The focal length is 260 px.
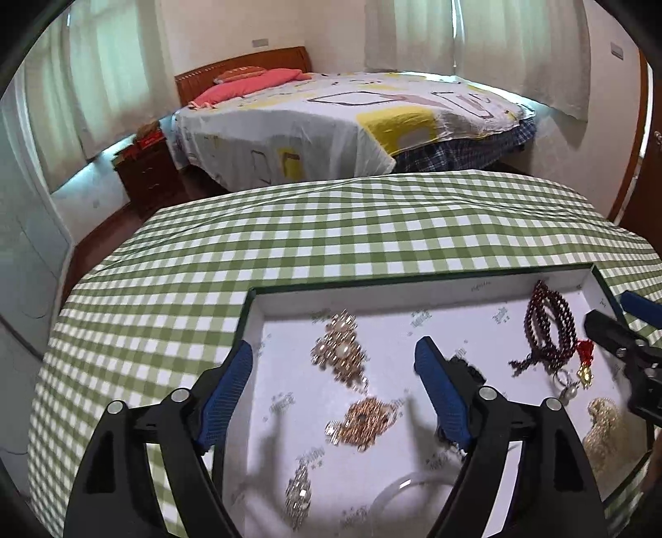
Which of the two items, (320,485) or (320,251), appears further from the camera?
(320,251)

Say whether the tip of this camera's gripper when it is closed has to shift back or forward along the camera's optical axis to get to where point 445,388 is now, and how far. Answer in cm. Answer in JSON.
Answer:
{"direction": "back", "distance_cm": 5.1}

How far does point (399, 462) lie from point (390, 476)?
0.011 meters

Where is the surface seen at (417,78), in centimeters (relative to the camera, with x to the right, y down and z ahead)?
(51.5, -122.9, 115.5)

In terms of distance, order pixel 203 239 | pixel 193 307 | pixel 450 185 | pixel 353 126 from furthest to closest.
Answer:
1. pixel 353 126
2. pixel 450 185
3. pixel 203 239
4. pixel 193 307

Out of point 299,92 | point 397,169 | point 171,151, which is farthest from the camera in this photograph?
point 171,151

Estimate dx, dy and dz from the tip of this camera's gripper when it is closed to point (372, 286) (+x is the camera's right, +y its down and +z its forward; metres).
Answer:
(0.027, -0.028, 0.045)

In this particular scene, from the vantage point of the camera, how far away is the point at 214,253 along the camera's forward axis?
0.268m

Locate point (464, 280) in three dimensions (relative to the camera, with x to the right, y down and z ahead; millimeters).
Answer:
(97, 2, 172)

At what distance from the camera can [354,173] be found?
1.381 feet

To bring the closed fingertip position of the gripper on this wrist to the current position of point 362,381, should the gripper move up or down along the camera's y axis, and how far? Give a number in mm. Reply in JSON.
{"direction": "down", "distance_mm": 35}

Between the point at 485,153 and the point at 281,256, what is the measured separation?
2.791 ft

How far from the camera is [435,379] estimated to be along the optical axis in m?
0.089

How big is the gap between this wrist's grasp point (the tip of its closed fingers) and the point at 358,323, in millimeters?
62

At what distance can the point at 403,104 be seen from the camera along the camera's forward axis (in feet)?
1.529

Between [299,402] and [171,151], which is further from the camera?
[171,151]

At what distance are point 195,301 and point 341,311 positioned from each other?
14.7cm

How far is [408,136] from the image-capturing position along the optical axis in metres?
0.432

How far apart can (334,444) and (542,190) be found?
517mm

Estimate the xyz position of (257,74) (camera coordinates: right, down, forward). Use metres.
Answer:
(-0.606, -1.589, 1.453)

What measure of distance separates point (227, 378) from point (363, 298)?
0.120m

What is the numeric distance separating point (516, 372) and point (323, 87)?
1.113 meters

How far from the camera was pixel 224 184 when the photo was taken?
1.097 meters

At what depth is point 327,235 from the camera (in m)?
0.269

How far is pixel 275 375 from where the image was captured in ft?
0.551

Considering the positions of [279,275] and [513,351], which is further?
[279,275]

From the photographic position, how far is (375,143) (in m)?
0.377
